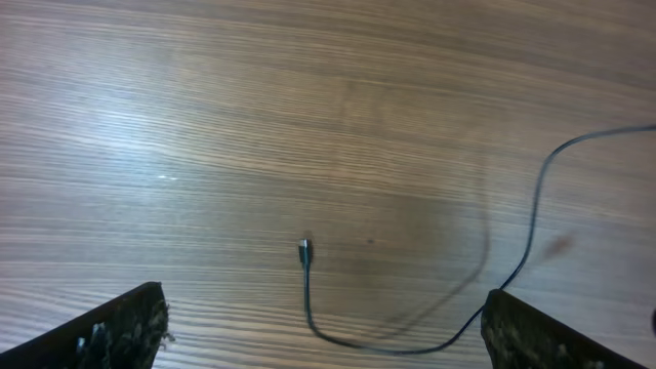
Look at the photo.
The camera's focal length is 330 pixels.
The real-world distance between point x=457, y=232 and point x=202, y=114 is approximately 27 cm.
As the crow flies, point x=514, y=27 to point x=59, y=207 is 47 cm.
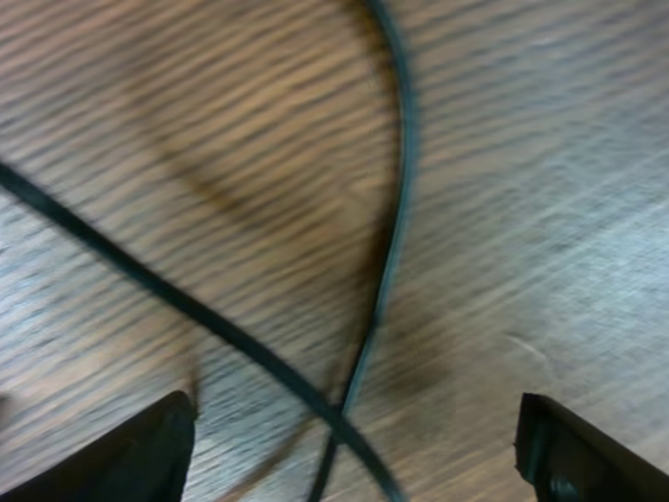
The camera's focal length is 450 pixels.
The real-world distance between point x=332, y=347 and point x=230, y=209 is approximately 4 cm.
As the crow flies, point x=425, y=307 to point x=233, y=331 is 4 cm.
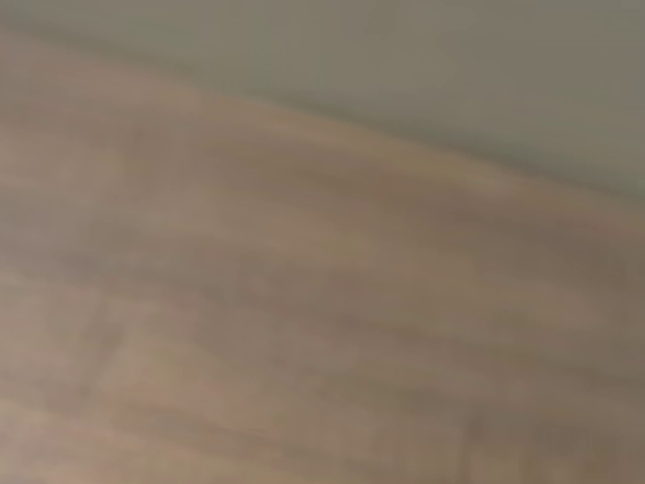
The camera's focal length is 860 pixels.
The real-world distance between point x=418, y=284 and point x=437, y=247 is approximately 5 cm.
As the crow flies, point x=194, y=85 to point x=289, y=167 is 12 cm.
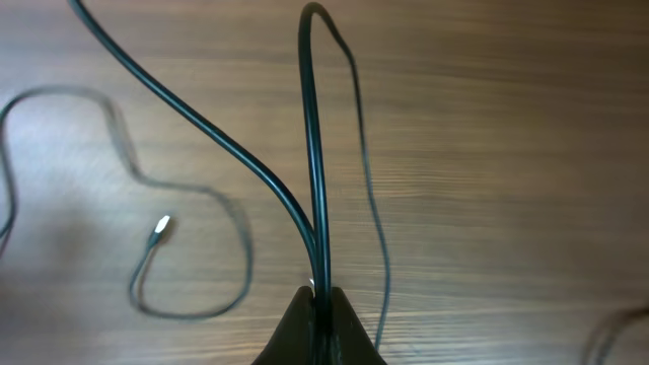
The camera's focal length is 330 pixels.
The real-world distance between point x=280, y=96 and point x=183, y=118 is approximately 10 cm.
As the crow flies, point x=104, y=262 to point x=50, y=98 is 18 cm.
